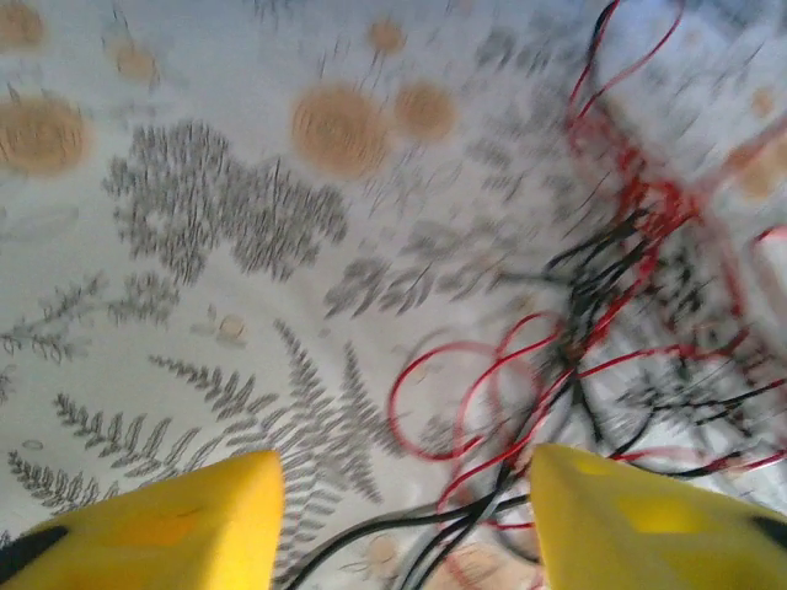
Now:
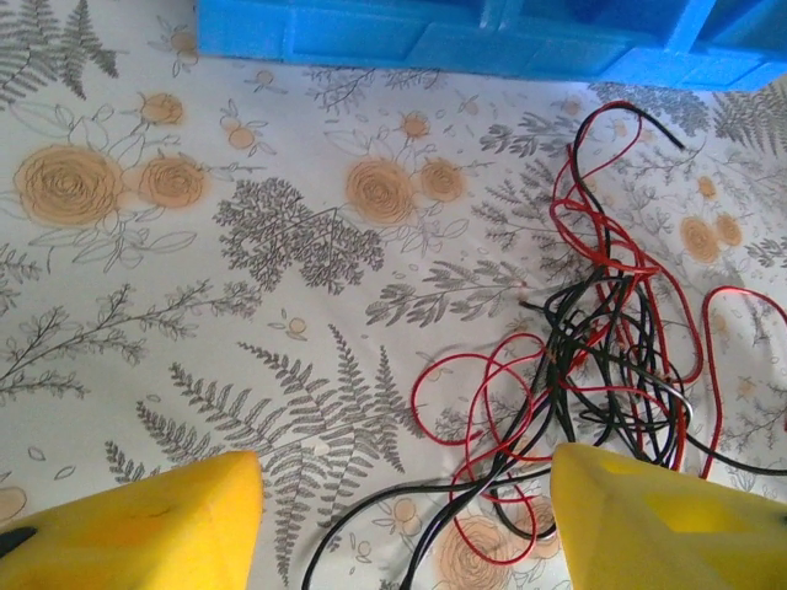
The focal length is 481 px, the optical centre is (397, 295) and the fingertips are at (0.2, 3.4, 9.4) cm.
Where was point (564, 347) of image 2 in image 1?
[584, 326]
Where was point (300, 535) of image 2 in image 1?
out of view
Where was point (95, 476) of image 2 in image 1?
out of view
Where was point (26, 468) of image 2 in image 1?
out of view
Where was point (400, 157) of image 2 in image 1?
[366, 81]
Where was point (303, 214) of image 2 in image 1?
[232, 170]
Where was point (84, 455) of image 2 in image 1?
out of view
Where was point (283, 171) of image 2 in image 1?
[200, 109]
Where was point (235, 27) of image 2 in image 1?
out of view
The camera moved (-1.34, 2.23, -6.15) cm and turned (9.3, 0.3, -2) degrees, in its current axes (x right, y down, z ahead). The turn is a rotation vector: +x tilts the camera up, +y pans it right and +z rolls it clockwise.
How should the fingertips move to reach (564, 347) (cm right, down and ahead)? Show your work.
Match in image 1: (584, 326)
Lens distortion: small
With the camera's turn undone = (584, 326) rotated by (-9.3, -0.3, 2) degrees = (583, 412)
Disparity in y = 412 - 347 = 65 px
Pixels from centre = 412 - 295 = 117 px
Depth = (focal length * move down - pixels from centre * move ahead) / disparity = (481 * 2.23 - 117 * (-6.15)) / 65 = (1072.63 - (-719.55)) / 65 = 1792.18 / 65 = 27.6 cm
Right of the camera = (x - centre x) * depth / focal length = (564 - 397) * 27.6 / 481 = 9.6 cm
Down from the camera = (y - centre y) * depth / focal length = (347 - 295) * 27.6 / 481 = 3.0 cm
From the fingertips = (right, down, depth) - fingertips = (9.6, 3.0, 27.6) - (0.2, 3.4, 9.4) = (9.4, -0.4, 18.2) cm
Would closing now pinch that exact spot? no
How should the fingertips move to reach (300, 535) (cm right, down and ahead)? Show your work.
Match in image 1: out of view, so can't triangulate
Depth by eye ~ 20.3 cm
Right of the camera = (x - centre x) * depth / focal length = (300 - 397) * 20.3 / 481 = -4.1 cm
Down from the camera = (y - centre y) * depth / focal length = (535 - 295) * 20.3 / 481 = 10.1 cm
From the fingertips = (right, down, depth) - fingertips = (-4.1, 10.1, 20.3) - (0.2, 3.4, 9.4) = (-4.3, 6.7, 10.9) cm
Would closing now pinch that exact spot? no
